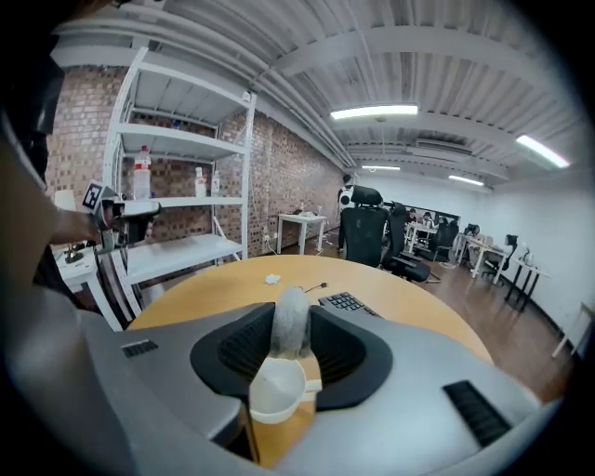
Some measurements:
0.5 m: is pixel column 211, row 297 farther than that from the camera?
No.
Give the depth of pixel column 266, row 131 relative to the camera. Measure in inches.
About 70.3 in.
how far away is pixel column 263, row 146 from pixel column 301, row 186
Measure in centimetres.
About 122.2 cm.
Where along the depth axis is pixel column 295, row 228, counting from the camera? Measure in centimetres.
About 296.1 cm.
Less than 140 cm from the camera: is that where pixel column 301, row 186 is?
No.
